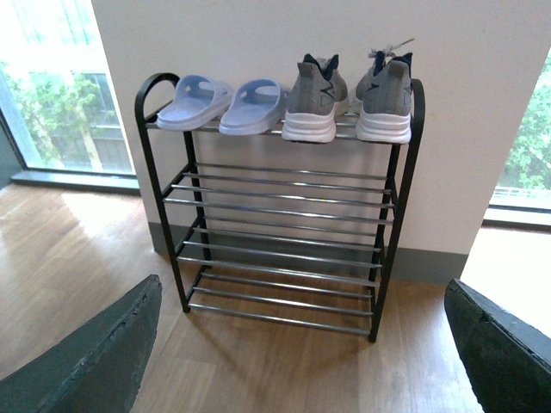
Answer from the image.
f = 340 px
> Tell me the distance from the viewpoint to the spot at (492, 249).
104 cm
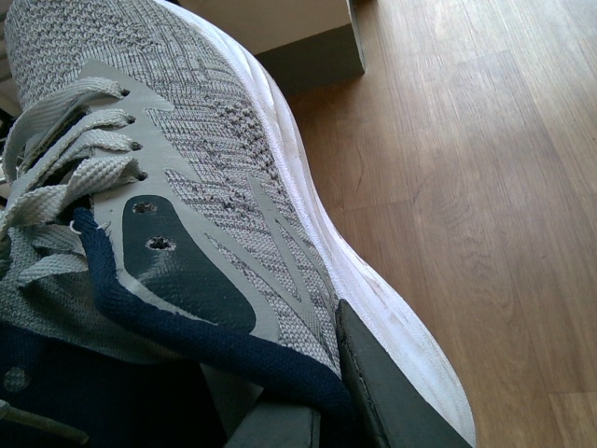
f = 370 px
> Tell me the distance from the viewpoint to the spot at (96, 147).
10 cm
